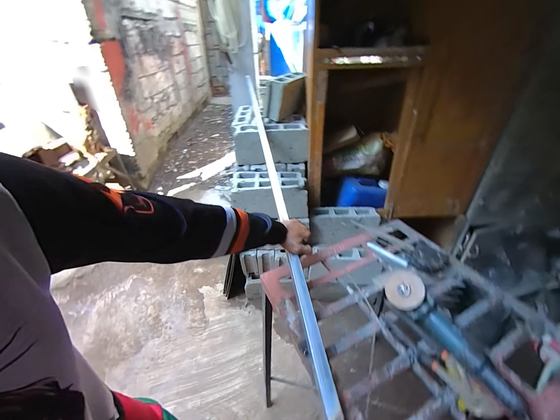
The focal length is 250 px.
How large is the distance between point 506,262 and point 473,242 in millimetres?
320

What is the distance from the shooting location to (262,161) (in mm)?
1429

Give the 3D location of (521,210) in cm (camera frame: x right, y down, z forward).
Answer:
(139.4, 0.1, 143.3)

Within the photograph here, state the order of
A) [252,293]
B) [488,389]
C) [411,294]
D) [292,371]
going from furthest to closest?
[252,293] > [292,371] > [411,294] > [488,389]

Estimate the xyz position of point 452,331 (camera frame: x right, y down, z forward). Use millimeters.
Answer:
(349, 246, 503)

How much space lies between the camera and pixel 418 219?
153.5 cm

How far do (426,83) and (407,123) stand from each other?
0.20 metres

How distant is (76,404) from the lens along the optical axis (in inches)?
10.21

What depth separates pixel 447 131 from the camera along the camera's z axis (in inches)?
49.63

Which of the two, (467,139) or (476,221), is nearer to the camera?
(467,139)

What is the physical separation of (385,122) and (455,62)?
38.9 centimetres

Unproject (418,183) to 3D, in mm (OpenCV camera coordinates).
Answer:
(811, -153, 1455)

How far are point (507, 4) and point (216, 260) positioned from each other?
2.12 meters

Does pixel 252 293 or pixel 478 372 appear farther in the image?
pixel 252 293

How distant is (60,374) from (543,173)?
2.00 m

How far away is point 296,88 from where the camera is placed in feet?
4.53

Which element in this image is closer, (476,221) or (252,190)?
(252,190)

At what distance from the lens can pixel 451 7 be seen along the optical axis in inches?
42.52

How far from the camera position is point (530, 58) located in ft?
3.67

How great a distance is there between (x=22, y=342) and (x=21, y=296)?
0.04 meters

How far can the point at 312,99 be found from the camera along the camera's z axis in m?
1.29

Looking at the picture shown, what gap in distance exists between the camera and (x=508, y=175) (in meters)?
1.36

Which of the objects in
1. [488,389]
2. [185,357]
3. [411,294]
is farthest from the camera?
[185,357]
